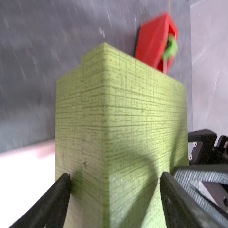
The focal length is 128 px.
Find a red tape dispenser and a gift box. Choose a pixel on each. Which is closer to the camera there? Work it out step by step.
Red tape dispenser: pixel (155, 43), depth ~ 23.1 cm
Gift box: pixel (121, 118), depth ~ 7.0 cm
Compare the depths: 7.0 < 23.1
Closer: gift box
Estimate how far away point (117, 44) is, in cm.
24.2
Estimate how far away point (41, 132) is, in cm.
15.9
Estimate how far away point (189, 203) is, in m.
0.067
